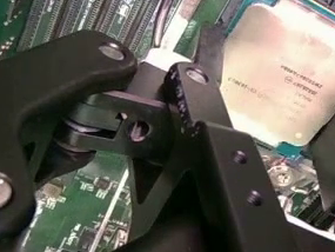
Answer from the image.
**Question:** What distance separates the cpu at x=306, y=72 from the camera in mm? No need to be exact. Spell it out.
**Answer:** one hundred thirty-eight millimetres

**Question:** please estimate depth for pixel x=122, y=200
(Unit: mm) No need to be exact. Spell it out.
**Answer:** one hundred ninety-seven millimetres

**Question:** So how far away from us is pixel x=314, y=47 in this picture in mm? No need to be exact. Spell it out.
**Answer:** one hundred thirty-three millimetres

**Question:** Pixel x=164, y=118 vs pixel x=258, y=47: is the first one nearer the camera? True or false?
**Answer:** true

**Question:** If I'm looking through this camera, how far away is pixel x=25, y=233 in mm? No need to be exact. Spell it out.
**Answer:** sixty-seven millimetres

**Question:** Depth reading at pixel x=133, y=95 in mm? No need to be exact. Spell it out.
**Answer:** one hundred five millimetres

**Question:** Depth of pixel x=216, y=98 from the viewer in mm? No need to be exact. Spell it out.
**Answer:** one hundred six millimetres

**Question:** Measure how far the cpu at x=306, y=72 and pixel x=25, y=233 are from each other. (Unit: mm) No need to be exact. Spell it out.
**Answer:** ninety-nine millimetres

